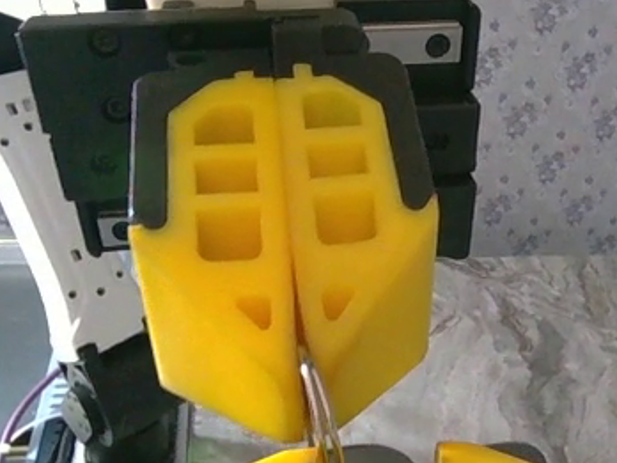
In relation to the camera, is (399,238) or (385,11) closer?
(399,238)

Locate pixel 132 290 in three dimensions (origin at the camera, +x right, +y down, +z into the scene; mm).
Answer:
(-124, 41, 504)

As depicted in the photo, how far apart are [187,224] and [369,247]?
0.03 meters

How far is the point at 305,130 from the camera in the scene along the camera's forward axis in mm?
125

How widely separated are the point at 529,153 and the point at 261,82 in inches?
29.52

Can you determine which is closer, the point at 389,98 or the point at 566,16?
the point at 389,98

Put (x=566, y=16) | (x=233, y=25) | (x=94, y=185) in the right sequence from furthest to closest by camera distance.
(x=566, y=16)
(x=94, y=185)
(x=233, y=25)

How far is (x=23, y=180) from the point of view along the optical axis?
0.47 metres

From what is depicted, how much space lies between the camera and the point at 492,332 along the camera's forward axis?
0.74 m

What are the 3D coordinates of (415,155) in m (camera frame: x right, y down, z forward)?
(0.019, -0.014, 0.122)

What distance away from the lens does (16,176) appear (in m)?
0.46

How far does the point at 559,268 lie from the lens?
0.83 meters

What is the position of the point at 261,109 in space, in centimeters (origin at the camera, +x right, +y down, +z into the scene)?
(-0.8, -2.2, 12.8)

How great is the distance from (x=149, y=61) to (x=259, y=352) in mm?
78

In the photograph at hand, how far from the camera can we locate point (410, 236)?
11.2 centimetres

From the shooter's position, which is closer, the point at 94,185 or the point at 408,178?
the point at 408,178

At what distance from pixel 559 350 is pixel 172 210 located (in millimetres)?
684

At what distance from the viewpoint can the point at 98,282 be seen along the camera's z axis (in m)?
0.49

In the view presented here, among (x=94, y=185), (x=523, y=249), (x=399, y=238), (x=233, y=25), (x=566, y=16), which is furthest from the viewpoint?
(x=523, y=249)

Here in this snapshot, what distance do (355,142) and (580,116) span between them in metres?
0.76

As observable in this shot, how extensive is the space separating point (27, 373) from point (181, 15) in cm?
58.9

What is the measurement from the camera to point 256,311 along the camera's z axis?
0.351 ft

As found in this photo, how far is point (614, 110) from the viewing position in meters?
0.80
